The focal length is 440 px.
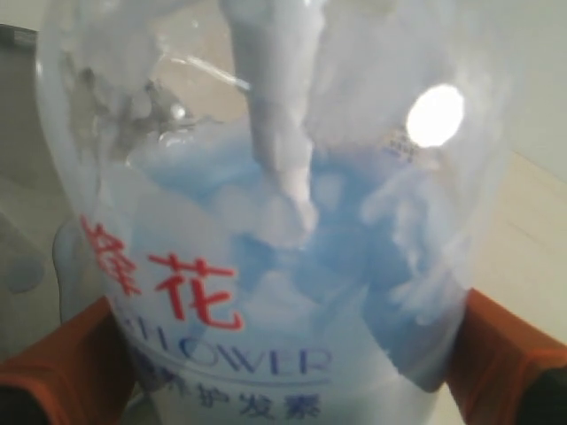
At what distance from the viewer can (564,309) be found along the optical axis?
34.7cm

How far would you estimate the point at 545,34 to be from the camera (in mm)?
414

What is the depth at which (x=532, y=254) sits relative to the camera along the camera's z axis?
38.1 centimetres

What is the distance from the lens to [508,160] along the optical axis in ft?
1.53

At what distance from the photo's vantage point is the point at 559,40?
16.22 inches

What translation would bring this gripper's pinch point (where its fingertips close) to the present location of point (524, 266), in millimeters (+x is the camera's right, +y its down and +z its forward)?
(200, 26, 245)

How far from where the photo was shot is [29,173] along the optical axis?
0.24 meters

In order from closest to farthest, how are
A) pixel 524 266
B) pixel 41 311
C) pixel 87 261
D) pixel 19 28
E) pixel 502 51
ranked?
pixel 41 311 → pixel 87 261 → pixel 19 28 → pixel 524 266 → pixel 502 51

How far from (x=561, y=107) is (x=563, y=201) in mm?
99

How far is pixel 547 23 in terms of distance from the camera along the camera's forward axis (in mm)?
408

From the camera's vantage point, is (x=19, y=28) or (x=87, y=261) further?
(x=19, y=28)

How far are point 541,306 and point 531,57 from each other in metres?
0.24

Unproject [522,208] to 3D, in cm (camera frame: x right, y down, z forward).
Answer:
(23.3, 1.3, 42.7)

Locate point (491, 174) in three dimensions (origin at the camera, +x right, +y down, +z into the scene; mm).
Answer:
(198, -20, 417)

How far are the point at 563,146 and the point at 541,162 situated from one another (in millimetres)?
27

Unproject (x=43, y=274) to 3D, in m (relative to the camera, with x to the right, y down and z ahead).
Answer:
(-0.114, 0.038, 0.212)

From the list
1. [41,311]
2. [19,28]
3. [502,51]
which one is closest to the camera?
[41,311]

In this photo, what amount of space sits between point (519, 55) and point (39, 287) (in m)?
0.45

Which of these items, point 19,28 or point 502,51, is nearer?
point 19,28

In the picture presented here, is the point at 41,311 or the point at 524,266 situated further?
the point at 524,266

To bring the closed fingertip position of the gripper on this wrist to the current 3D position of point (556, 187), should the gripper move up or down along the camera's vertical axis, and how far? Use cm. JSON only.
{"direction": "up", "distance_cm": 4.3}

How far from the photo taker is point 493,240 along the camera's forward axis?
0.37 m

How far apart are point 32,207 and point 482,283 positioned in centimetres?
30.4

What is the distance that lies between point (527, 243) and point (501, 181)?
0.238 feet

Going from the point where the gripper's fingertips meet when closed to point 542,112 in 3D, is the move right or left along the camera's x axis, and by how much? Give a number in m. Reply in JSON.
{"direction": "right", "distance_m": 0.268}

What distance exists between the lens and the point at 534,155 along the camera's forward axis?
0.48 m

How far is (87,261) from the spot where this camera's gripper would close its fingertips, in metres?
0.14
